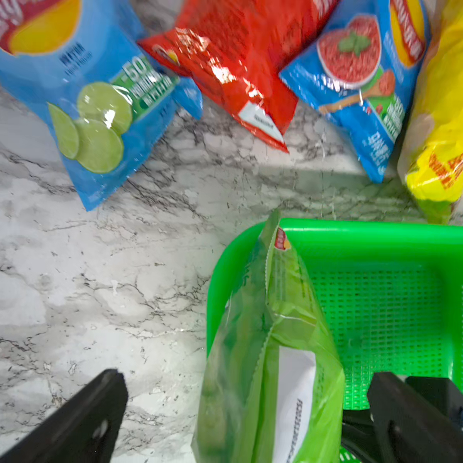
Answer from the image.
Operator: Camera view: the red bag located at column 230, row 44 left or right of the gripper?
Robot: left
Operator: Give the distance from the end effector fingertips to the blue chip bag located at column 354, row 74. Use cm. Leave out the unit.
Robot: 27.3
Operator: left/right distance from the fingertips to the yellow chip bag located at column 459, row 74
Use cm.
Robot: right by 21.0
Operator: Along the gripper's own up/down axis, how far is the yellow chip bag located at column 459, row 74 from the gripper's pointing line, in cm?
Robot: up by 10.6
Operator: Along the approach direction, how far must the gripper still advance to reach the yellow chip bag located at column 459, row 74, in cm? Leave out the unit.
Robot: 23.2
